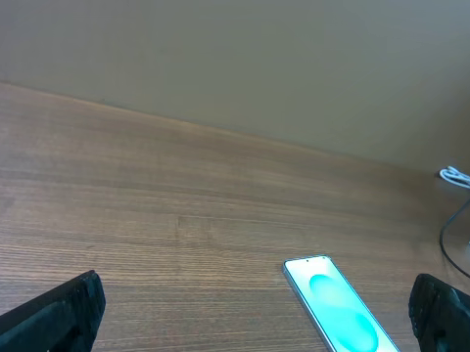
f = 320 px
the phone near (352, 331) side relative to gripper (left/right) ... right
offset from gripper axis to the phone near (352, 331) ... right 8.9 centimeters and down 20.0 centimeters
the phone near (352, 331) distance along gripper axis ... 14.0 centimeters
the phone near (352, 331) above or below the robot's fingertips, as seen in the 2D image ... below
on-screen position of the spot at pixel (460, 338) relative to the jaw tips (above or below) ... below
